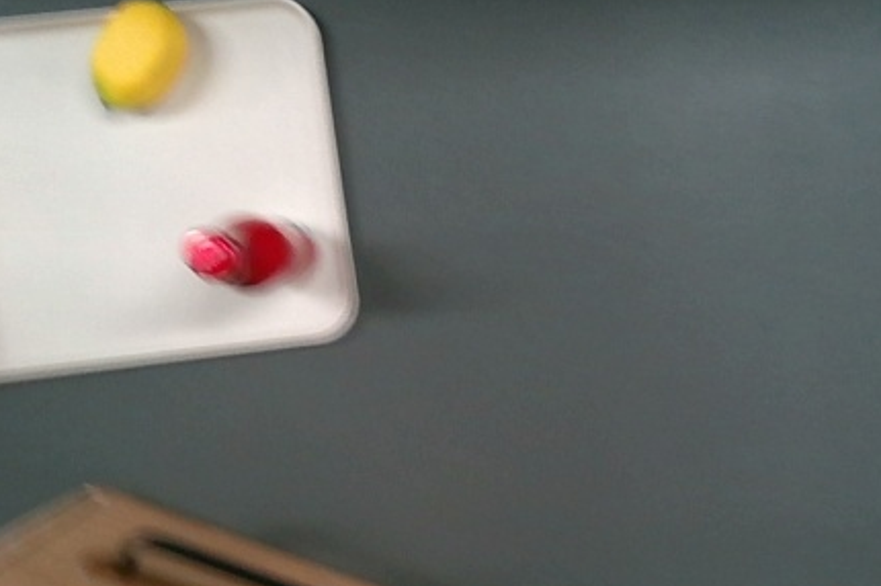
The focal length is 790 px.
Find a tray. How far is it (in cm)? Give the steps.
Pixel: (103, 210)
Endpoints: (88, 13), (131, 365)
Size in pixels = √((131 - 88)² + (365 - 13)²) = 355 px
True size ≈ 27.2 cm
Depth = focal length × true size / size in pixels = 790 × 27.2 / 355 = 60.5 cm
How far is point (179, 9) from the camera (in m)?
0.601
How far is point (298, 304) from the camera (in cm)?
63.2
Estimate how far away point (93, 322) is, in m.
0.622
